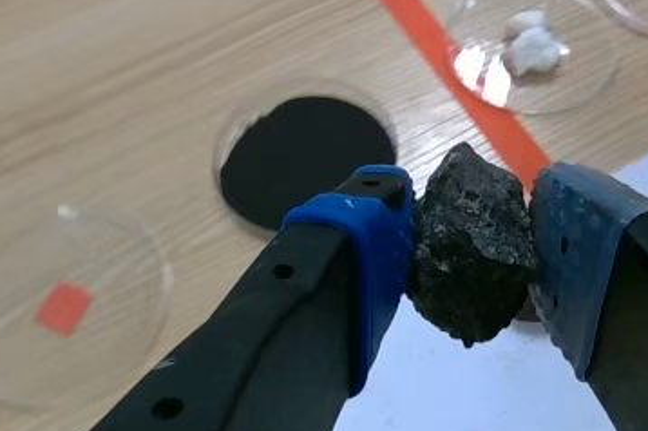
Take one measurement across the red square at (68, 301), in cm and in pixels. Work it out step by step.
Actual size ≈ 2.2 cm
Opposite edges: (50, 331), (79, 284)
Size in the image = √((79 - 50)² + (331 - 284)²) = 55 px
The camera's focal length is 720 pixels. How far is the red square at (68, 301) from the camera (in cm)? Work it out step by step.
Depth = focal length · actual size / size in the image = 720 · 2.2 / 55 = 28.8 cm
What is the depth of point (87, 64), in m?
0.376
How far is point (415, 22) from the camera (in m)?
0.387
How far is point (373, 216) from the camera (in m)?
0.120
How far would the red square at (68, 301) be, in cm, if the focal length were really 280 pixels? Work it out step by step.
Depth = focal length · actual size / size in the image = 280 · 2.2 / 55 = 11.2 cm
